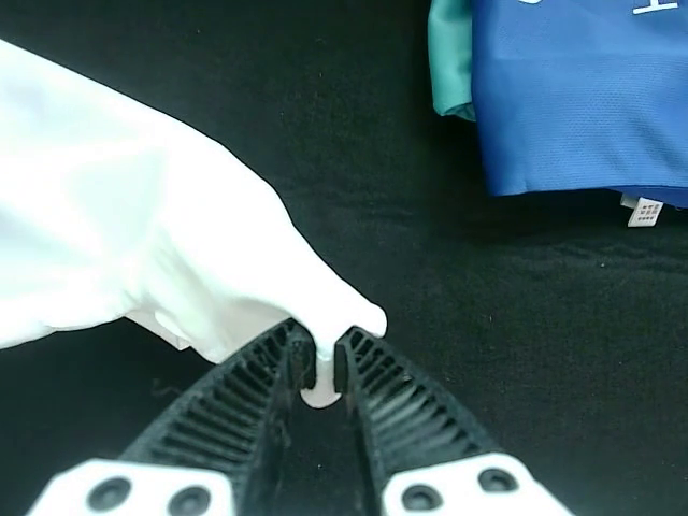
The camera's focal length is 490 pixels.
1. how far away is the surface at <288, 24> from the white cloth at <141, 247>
0.156 meters or so.
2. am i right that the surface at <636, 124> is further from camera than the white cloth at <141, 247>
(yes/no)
Yes
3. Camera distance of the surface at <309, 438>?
That's 0.229 meters.
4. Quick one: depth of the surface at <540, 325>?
The camera is 0.251 meters from the surface at <540, 325>.
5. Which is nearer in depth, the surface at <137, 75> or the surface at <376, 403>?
That would be the surface at <376, 403>.
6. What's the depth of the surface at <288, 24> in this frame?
Depth: 0.258 meters.
